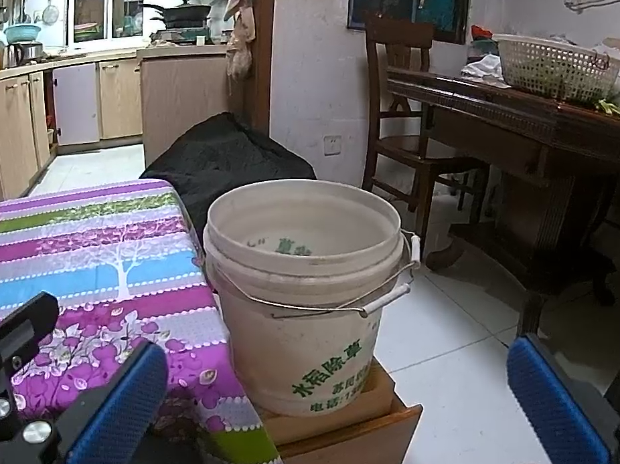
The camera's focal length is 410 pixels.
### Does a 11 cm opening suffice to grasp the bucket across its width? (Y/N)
N

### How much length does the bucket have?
34.4 cm

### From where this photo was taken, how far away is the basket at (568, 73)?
66.8 cm

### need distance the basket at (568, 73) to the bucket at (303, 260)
64.3 cm

